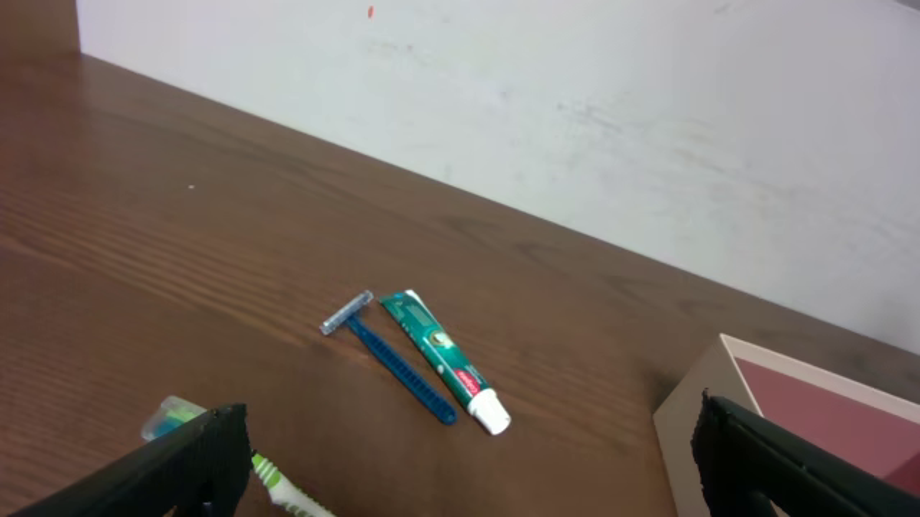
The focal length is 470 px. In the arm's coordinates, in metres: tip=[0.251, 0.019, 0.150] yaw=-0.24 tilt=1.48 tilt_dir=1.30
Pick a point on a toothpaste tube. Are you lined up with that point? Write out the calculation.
Toothpaste tube: at (410, 313)
Where the gripper would land if it went straight down: below the picture
Error right in the picture ≈ 0.012 m
Error up in the picture ≈ 0.221 m
Picture right, in the arm's axes = (cos(yaw), sin(yaw)) = (cos(-0.24), sin(-0.24)) = (0.971, -0.238)
Picture up, in the arm's axes = (-sin(yaw), cos(yaw)) = (0.238, 0.971)
Move = error right × picture right + error up × picture up = 0.012 × (0.971, -0.238) + 0.221 × (0.238, 0.971) = (0.064, 0.212) m
New position = tip + move = (0.251, 0.019) + (0.064, 0.212) = (0.315, 0.231) m
Distance to move = √(0.064² + 0.212²) = 0.221 m
Lined up (within 0.02 m)? 0.221 ≥ 0.02, so no
